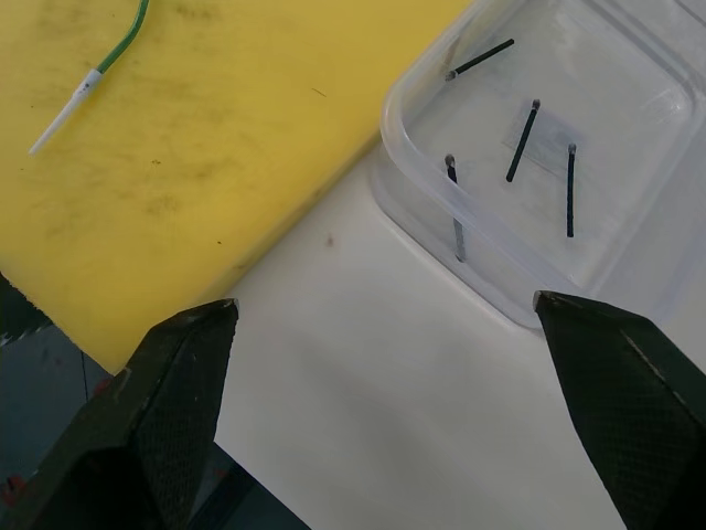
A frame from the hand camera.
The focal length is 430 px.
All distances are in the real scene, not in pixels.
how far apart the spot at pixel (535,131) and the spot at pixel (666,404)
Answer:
202 mm or so.
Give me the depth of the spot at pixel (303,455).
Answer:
Its depth is about 179 mm.
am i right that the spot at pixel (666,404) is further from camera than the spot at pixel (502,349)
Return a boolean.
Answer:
False
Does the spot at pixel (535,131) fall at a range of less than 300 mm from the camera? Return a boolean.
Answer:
True
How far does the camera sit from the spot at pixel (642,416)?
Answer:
Somewhere near 67 mm.
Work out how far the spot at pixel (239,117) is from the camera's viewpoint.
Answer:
The spot at pixel (239,117) sits about 196 mm away.
